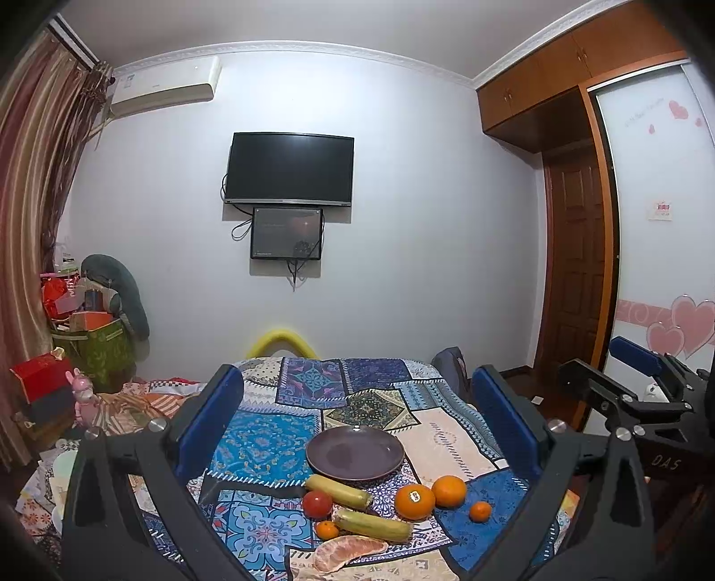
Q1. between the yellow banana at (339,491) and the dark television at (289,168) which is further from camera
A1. The dark television lies farther out.

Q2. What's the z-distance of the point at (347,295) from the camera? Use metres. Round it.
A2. 1.6 m or so.

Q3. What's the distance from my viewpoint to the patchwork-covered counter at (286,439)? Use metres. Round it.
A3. The depth is 0.5 m.

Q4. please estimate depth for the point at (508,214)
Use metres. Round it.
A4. Its depth is about 1.9 m.

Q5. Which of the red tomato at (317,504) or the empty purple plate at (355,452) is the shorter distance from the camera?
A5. The red tomato sits closer.

